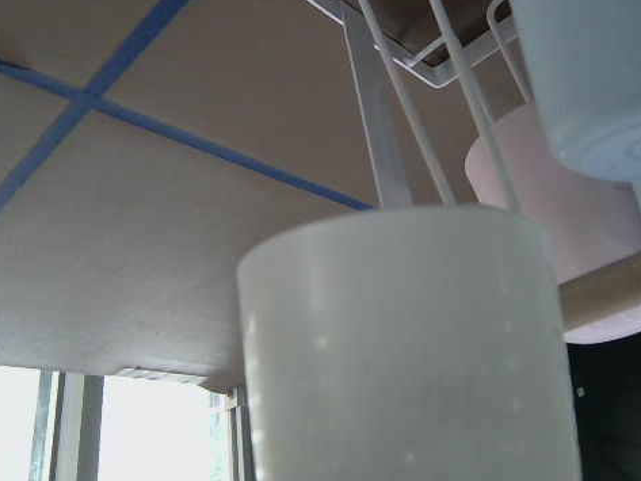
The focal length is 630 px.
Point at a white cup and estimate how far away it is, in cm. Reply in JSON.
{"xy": [405, 355], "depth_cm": 9.9}
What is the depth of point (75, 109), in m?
0.32
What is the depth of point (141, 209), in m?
0.41
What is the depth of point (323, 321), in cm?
10.4
